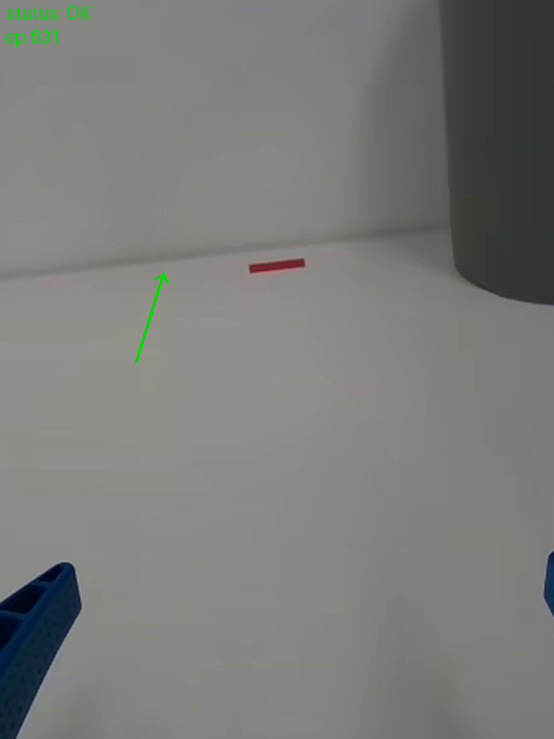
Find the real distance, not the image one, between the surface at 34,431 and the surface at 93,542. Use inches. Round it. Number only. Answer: 4
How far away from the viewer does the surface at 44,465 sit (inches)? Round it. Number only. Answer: 13
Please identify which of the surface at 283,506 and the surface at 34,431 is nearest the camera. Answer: surface at 283,506
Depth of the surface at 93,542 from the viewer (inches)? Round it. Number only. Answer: 11
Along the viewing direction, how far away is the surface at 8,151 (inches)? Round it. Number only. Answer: 20
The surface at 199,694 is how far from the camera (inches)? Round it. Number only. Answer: 8
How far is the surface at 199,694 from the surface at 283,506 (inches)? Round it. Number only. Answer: 4
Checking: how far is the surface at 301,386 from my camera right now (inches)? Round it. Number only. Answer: 14
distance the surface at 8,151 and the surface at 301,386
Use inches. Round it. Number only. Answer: 13
